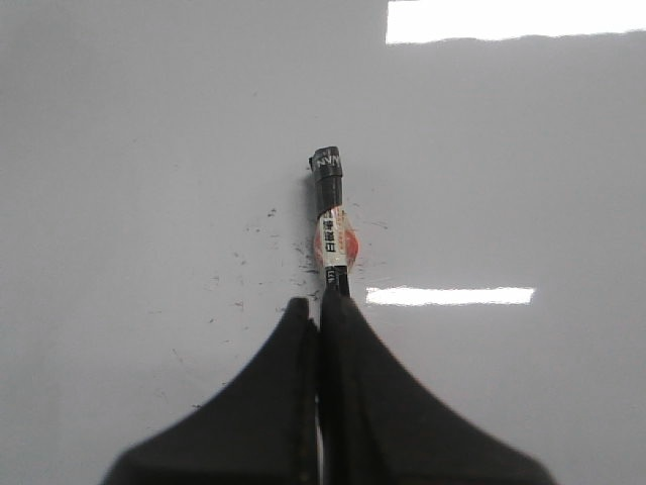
[request] Estimate the distance between the camera and the whiteboard located at 121,152.
[reply] 35.6 centimeters.
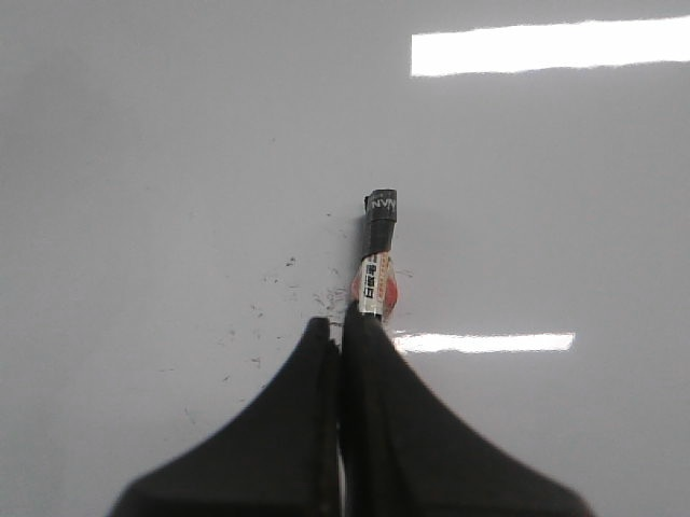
[request] Estimate the distance between the camera and the white label located at 373,282.
[reply] 30.7 centimeters.
